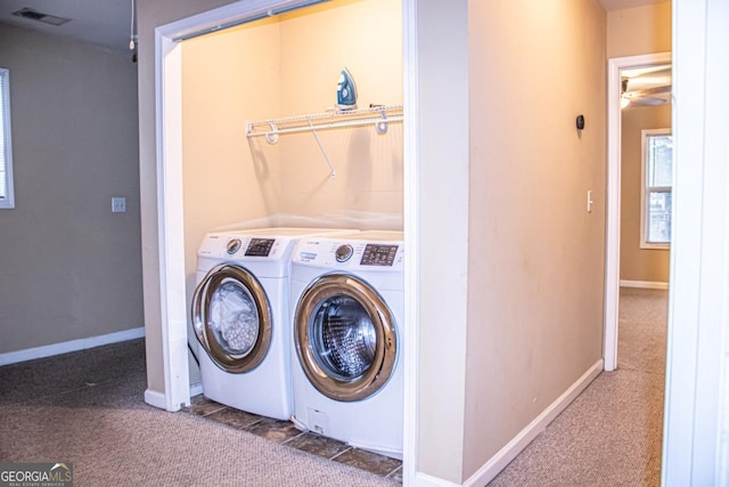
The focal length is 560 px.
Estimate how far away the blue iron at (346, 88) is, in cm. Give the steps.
Opposite edges: (346, 67), (346, 109)
Physical size parallel to the image plane: about 23.2 cm
Size in the image = 109 - 67 = 42 px
Depth = focal length * physical size / size in the image = 560 * 23.2 / 42 = 309.3 cm
